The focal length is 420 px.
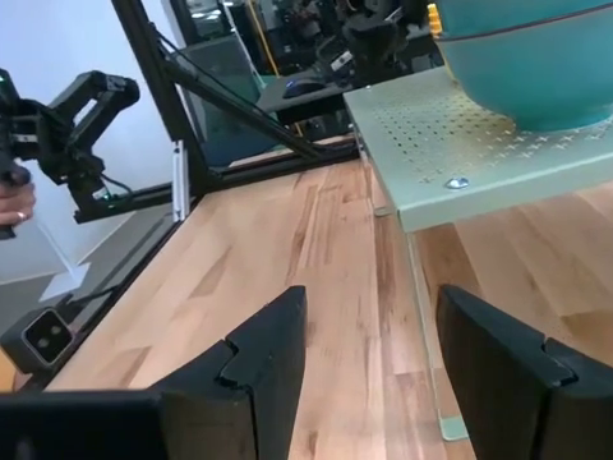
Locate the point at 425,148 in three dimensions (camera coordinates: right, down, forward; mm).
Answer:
(68, -46, 230)

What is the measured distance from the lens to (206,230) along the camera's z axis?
2.120 feet

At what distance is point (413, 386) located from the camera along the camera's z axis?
276mm

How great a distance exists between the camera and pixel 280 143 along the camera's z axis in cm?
80.2

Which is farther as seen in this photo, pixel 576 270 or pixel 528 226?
pixel 528 226

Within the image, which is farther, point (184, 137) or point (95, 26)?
point (95, 26)

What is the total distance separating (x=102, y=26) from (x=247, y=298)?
3.63 metres

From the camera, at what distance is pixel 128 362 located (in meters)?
0.40

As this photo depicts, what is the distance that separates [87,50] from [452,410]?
371.7 centimetres

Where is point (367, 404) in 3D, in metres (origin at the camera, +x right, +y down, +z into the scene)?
(0.041, 0.117, 0.275)

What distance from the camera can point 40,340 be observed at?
410 millimetres

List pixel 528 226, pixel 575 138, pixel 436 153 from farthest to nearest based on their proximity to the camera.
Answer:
pixel 528 226, pixel 436 153, pixel 575 138

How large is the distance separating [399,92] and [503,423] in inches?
14.17

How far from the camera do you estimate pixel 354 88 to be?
52.9 cm

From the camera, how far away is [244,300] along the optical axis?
43.6 centimetres

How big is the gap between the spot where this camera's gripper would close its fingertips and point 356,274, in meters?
0.31

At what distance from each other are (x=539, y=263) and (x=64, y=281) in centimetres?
323.1

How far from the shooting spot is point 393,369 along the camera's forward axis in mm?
294

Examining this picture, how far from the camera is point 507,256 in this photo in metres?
0.37

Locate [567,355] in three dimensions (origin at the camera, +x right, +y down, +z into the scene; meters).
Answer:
(0.043, 0.021, 0.064)

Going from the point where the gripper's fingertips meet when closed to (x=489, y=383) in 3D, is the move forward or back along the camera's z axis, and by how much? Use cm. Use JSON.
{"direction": "back", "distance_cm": 3.4}

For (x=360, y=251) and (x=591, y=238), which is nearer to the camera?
(x=591, y=238)

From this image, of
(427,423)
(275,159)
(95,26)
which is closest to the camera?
(427,423)

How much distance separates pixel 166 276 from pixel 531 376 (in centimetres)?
52.7

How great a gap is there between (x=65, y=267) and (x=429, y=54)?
9.807 feet

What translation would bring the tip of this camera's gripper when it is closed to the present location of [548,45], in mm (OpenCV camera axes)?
(75, -91, 47)

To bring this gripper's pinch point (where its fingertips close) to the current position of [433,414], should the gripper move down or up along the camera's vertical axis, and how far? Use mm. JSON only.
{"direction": "down", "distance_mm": 96}
